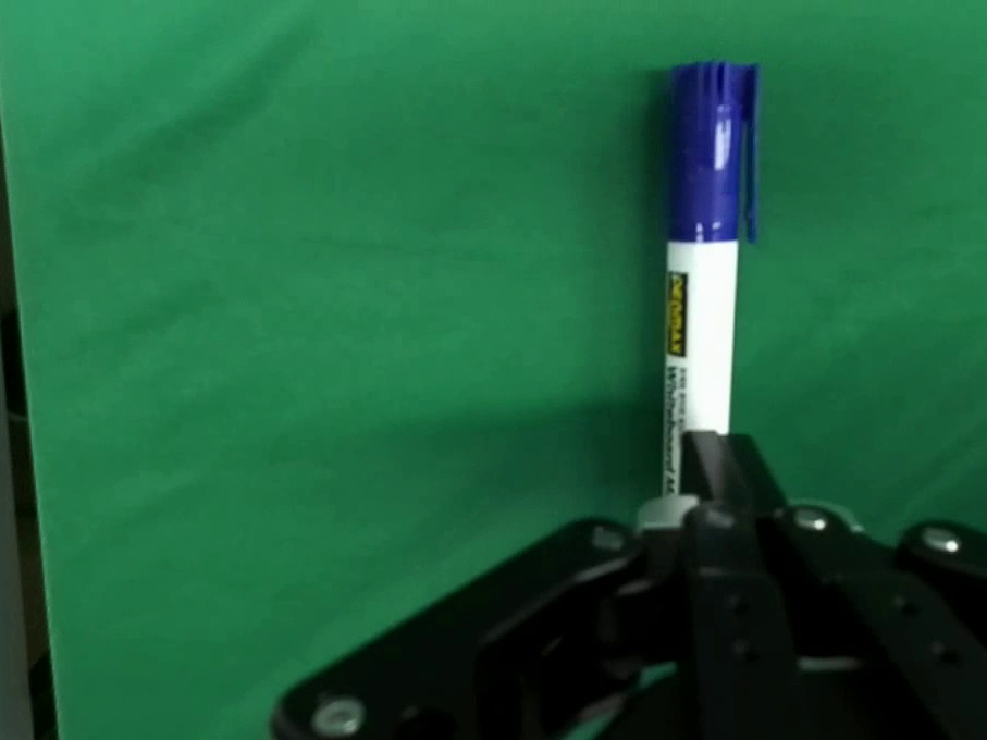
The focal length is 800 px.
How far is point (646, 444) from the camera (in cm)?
19.9
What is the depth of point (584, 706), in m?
0.118
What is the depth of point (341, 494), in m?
0.198
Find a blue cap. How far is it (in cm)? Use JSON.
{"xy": [713, 85], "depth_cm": 16.4}
